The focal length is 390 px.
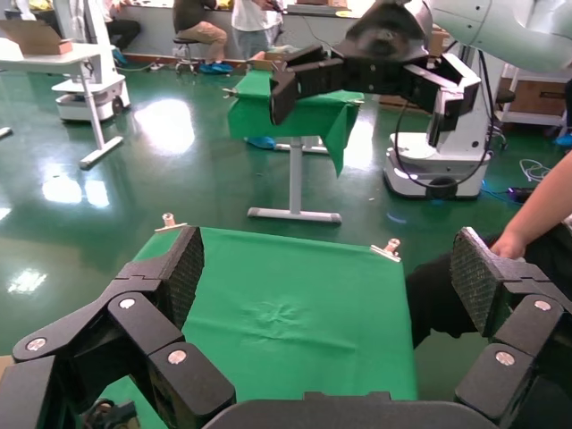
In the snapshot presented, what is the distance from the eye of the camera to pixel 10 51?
2.943m

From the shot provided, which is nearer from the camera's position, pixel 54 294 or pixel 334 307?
pixel 334 307

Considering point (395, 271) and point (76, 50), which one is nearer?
point (395, 271)

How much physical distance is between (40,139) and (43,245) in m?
1.771

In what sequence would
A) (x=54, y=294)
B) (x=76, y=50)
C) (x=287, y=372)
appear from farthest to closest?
(x=76, y=50) → (x=54, y=294) → (x=287, y=372)

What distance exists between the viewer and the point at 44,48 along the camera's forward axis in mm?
2846

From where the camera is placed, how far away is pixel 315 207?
2.813m

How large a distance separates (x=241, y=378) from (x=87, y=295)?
5.906 feet

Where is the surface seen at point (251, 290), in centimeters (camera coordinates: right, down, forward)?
(-6.9, 15.6, 79.5)

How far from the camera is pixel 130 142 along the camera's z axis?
378.4 centimetres

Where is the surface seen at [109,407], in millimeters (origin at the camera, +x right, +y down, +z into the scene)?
(-235, 259, 523)

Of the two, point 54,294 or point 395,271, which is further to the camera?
point 54,294

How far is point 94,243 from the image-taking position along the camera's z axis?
2482mm

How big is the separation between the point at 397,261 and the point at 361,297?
0.510 ft

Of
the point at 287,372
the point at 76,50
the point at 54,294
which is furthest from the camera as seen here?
the point at 76,50

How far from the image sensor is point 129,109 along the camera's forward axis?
178.16 inches

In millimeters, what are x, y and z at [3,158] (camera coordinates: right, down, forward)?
(-2398, -474, 3395)

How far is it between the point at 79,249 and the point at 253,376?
2169 mm

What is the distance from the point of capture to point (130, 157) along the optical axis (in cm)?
352.0

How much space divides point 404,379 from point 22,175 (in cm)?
347.2

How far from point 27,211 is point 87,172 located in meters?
0.618

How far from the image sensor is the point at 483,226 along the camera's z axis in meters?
2.694

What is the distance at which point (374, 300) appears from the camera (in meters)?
0.781
